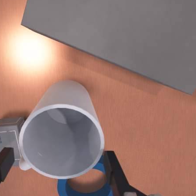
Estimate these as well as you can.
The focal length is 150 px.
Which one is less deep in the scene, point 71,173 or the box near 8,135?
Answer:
Point 71,173
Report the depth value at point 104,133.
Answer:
257 millimetres
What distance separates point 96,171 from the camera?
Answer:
277 millimetres
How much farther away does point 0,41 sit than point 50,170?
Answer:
55 millimetres
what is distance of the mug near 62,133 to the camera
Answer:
207 millimetres
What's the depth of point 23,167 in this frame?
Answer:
147 millimetres
